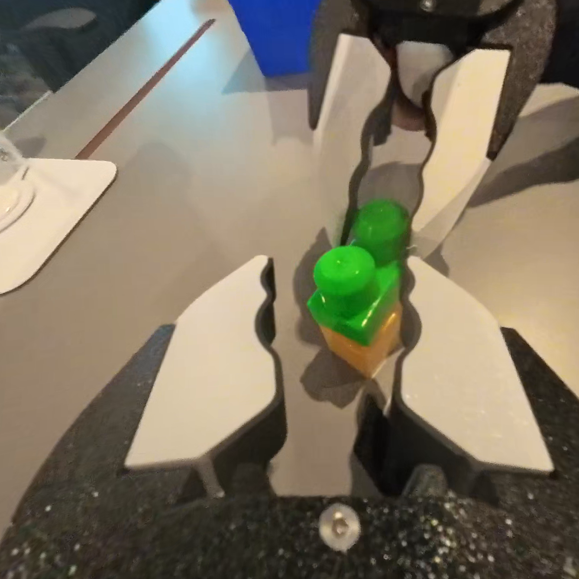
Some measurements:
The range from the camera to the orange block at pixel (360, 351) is 0.17 m.
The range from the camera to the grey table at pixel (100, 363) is 0.26 m.
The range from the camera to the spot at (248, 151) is 0.35 m.
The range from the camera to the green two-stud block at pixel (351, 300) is 0.14 m.
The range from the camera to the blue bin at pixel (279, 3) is 0.35 m.
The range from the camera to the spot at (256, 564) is 0.05 m.
